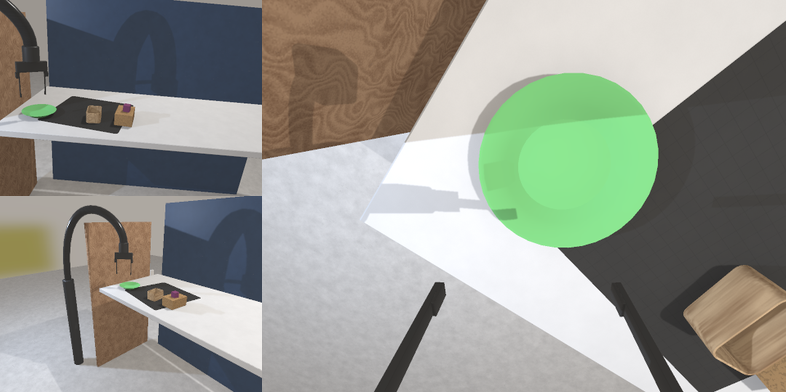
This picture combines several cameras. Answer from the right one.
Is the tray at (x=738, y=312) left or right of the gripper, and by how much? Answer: Right by 213 millimetres.
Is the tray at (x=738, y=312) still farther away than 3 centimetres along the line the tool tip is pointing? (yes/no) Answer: Yes.
